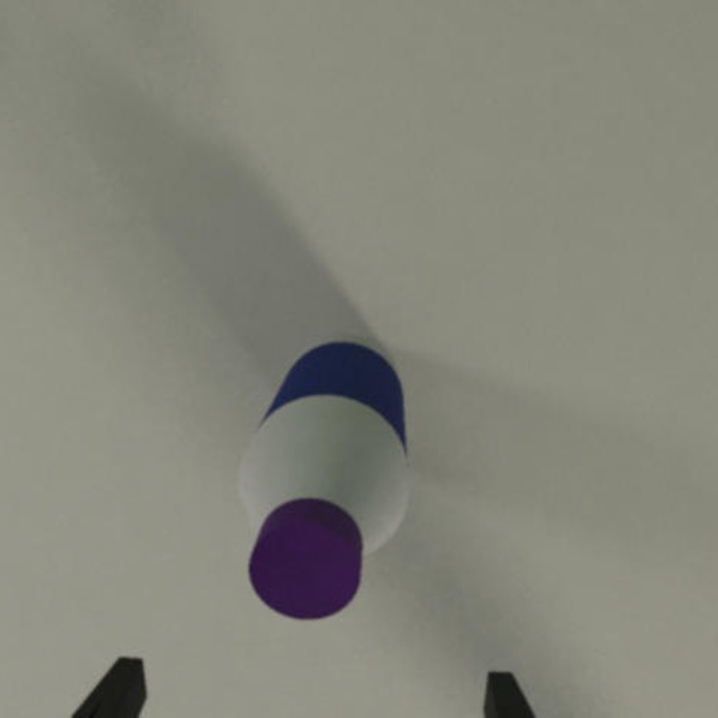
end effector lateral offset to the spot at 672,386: 15.7 centimetres right
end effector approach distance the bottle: 5.0 centimetres
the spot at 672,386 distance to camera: 29.1 centimetres
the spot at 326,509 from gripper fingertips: 4.2 centimetres
